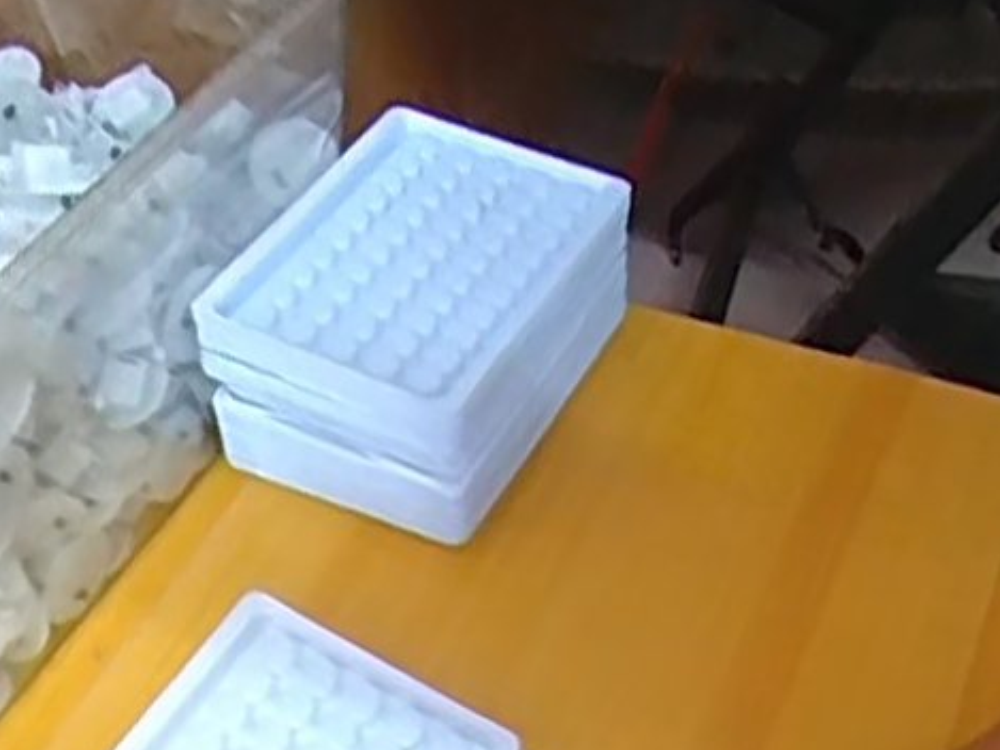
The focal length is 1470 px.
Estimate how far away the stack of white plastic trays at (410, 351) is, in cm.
50.6
